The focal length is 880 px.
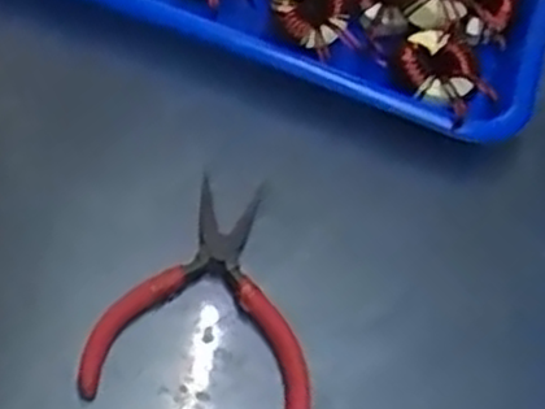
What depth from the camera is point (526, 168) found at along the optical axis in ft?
1.45

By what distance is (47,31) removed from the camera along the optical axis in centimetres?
46.7

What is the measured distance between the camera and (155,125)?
1.436 feet

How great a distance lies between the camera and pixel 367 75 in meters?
0.45

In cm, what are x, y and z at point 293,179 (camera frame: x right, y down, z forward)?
(0.9, -1.2, 42.1)

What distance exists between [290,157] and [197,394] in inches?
4.83

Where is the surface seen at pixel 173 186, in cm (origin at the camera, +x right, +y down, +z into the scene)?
(-4.7, -0.9, 41.5)

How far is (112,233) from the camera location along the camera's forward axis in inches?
15.60

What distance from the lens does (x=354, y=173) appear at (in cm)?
43.2

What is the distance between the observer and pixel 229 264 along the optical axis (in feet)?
1.29

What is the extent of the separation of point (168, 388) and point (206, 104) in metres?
0.15

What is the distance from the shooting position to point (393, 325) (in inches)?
16.08

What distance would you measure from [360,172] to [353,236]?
3.3 centimetres

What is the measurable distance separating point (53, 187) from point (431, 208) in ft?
0.59

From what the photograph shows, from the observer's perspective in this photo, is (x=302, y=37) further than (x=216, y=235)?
Yes

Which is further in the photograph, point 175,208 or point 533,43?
point 533,43

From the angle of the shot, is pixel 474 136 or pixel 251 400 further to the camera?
pixel 474 136

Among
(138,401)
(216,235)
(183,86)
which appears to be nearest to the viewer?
(138,401)

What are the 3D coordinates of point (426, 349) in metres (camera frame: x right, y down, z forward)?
(0.066, 0.063, 0.403)

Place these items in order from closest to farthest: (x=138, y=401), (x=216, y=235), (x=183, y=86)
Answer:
(x=138, y=401), (x=216, y=235), (x=183, y=86)

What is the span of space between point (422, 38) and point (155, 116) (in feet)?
0.45

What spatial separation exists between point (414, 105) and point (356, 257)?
0.264 feet

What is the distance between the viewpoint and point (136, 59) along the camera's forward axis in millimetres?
462
